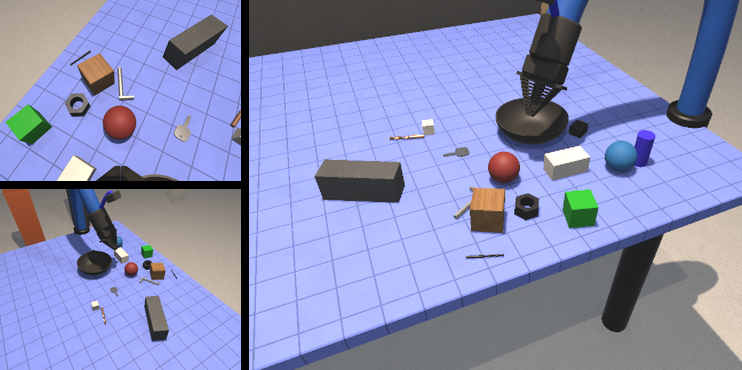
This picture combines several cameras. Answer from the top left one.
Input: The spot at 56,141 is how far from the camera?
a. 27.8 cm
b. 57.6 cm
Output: a. 27.8 cm
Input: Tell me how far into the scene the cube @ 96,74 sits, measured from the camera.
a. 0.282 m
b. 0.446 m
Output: a. 0.282 m
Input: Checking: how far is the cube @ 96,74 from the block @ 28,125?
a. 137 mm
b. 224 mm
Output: a. 137 mm
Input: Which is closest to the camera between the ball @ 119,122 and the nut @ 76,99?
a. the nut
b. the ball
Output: b. the ball
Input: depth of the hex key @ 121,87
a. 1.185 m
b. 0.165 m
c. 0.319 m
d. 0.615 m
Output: c. 0.319 m
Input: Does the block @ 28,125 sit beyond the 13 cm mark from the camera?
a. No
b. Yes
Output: b. Yes
